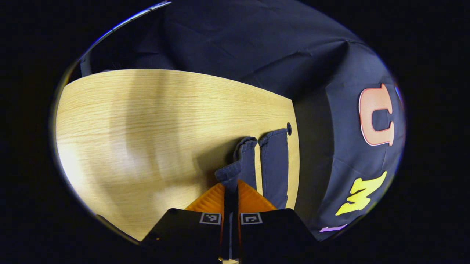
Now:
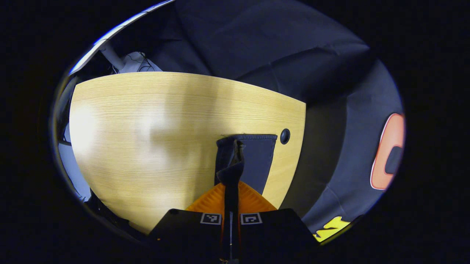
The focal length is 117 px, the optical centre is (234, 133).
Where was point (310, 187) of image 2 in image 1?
[320, 164]
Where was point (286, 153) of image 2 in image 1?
[292, 142]
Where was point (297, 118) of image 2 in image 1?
[290, 113]
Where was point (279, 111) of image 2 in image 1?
[281, 109]
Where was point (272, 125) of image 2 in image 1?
[279, 121]
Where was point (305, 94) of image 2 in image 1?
[286, 93]
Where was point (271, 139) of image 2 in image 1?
[285, 132]
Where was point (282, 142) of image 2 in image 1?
[289, 133]
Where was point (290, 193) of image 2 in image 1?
[303, 177]
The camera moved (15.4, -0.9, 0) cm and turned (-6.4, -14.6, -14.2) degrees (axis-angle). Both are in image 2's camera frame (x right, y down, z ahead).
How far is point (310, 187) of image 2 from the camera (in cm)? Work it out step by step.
Match in image 1: (320, 164)
Lens distortion: too large to triangulate
Depth by eye ≈ 32.3 cm
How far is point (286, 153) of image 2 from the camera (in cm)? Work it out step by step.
Match in image 1: (292, 142)
Lens distortion: too large to triangulate
Depth by eye ≈ 38.6 cm
